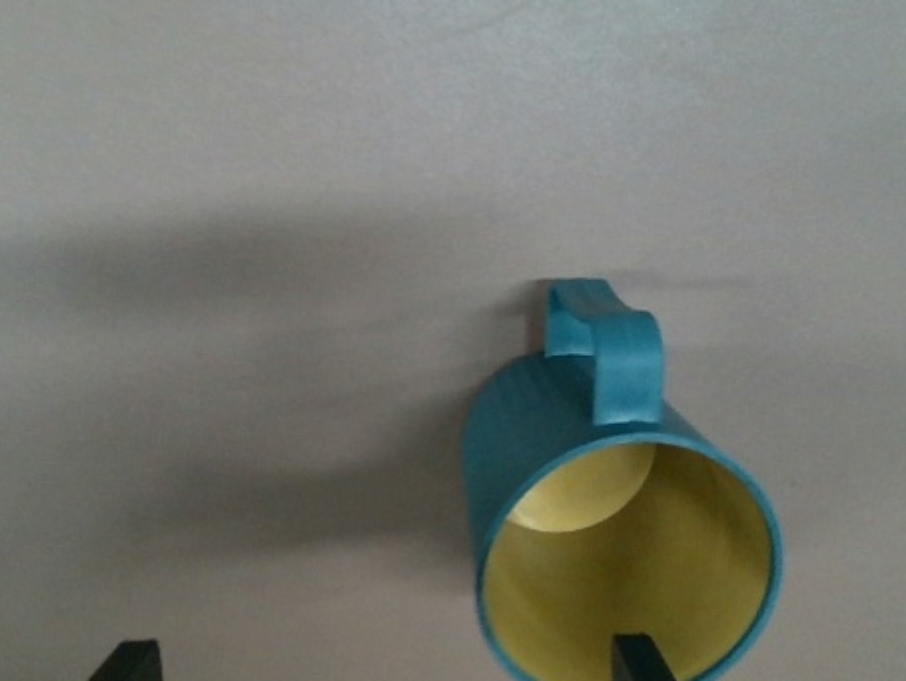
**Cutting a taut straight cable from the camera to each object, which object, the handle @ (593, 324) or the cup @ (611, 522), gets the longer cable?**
the cup

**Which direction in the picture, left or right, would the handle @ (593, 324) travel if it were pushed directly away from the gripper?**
right

